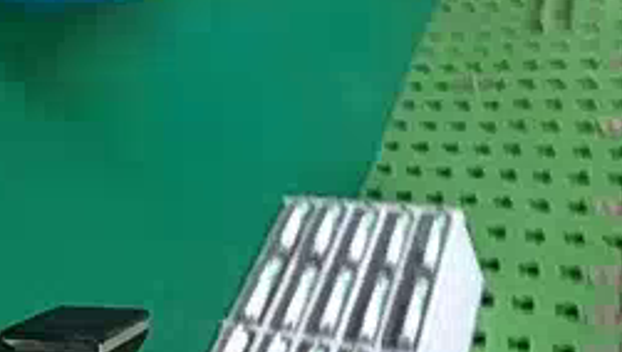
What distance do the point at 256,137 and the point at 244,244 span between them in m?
0.119

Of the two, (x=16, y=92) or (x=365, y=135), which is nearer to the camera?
(x=16, y=92)

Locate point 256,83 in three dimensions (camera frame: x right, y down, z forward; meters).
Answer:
(-0.059, -0.105, 0.613)

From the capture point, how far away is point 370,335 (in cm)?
50.1

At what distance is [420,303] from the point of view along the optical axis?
0.495 metres

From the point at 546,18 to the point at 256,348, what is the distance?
77.6 centimetres

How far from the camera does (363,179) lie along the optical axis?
0.839m

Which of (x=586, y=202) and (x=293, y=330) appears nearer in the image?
(x=293, y=330)

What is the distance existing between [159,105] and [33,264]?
0.164 m

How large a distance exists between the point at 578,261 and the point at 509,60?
0.417 metres

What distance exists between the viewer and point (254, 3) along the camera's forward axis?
601mm

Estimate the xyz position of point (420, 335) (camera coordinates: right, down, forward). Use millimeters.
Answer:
(99, 144, 482)

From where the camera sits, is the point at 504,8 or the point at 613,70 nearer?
the point at 613,70

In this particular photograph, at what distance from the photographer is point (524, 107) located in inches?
32.88

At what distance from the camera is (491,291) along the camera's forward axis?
641 mm

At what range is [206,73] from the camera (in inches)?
21.58

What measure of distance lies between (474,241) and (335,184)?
0.210 metres

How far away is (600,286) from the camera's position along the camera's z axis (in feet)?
1.930

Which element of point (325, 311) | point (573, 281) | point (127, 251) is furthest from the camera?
point (573, 281)

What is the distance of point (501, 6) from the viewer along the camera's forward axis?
101.1 centimetres

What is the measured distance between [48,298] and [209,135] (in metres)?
0.204

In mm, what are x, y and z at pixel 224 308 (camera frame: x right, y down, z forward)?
(-88, 138, 590)

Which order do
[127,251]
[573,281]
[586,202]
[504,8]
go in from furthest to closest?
[504,8] > [586,202] > [573,281] > [127,251]
